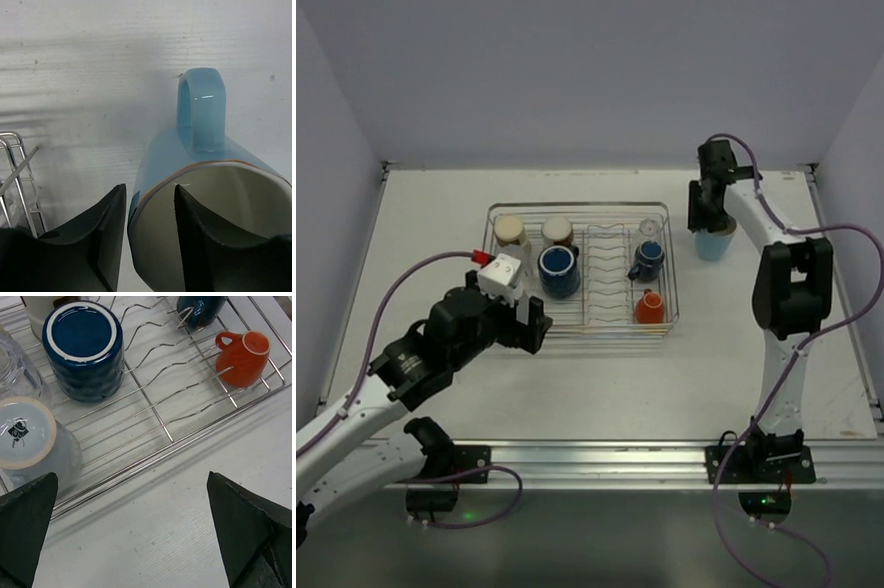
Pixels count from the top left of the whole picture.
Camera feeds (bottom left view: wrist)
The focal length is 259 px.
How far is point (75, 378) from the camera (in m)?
0.269
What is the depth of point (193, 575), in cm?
32.2
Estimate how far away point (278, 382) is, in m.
0.406
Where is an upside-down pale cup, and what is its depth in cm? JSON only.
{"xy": [18, 434], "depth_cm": 22.4}
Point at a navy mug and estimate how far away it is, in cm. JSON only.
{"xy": [82, 347], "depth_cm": 25.6}
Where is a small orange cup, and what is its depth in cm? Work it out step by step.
Position in the image: (244, 356)
Opposite edges: (242, 334), (242, 388)
Size in pixels = 388 - 334 = 54 px
Real size ≈ 7.0 cm
Distance = focal length * real size / size in pixels = 259 * 7.0 / 54 = 33.6 cm
